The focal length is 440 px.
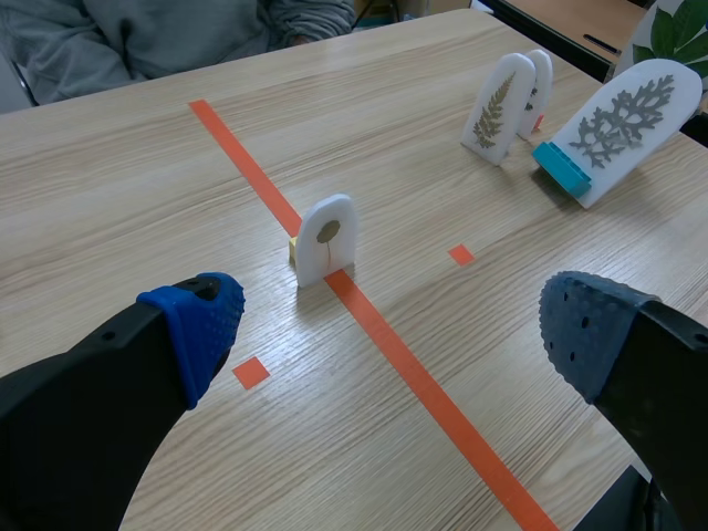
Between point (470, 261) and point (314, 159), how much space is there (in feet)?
0.647

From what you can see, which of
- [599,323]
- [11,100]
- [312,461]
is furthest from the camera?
[11,100]

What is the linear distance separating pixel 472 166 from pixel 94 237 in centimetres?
38.8

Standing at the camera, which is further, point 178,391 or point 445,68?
point 445,68

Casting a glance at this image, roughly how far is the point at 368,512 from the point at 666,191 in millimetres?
493

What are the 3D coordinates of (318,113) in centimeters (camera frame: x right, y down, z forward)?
(-4.7, -19.3, 51.8)

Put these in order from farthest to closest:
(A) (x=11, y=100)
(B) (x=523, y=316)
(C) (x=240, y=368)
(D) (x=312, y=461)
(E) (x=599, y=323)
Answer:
(A) (x=11, y=100), (B) (x=523, y=316), (C) (x=240, y=368), (D) (x=312, y=461), (E) (x=599, y=323)

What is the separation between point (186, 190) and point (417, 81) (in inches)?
13.76

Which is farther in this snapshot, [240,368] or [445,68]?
[445,68]

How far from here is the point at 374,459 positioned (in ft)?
0.962

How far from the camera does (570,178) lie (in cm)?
45.0

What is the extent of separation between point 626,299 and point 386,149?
430 mm

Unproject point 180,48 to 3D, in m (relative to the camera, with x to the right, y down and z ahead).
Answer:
(-0.277, -0.356, 0.674)

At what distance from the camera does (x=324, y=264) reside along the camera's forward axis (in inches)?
14.30

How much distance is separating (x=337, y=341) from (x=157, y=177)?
0.247 metres

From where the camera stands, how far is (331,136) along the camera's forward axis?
0.493 m

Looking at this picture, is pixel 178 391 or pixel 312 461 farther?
pixel 312 461

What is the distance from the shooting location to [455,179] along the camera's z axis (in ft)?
1.558

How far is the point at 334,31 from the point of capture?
785 mm

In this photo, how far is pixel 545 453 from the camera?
0.309 meters

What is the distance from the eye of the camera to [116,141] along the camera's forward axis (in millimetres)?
447

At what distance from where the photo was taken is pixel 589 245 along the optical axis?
0.439m

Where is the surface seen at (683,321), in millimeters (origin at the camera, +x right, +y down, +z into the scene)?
(61, 9, 81)
